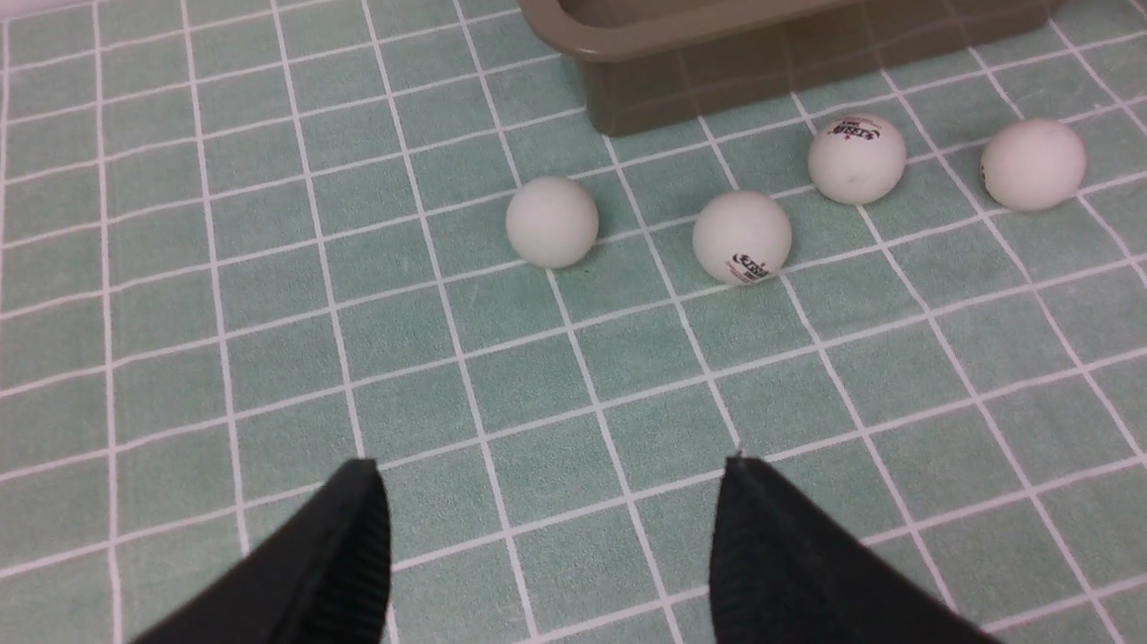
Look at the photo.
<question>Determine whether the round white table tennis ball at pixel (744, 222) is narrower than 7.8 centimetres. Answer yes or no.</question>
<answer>yes</answer>
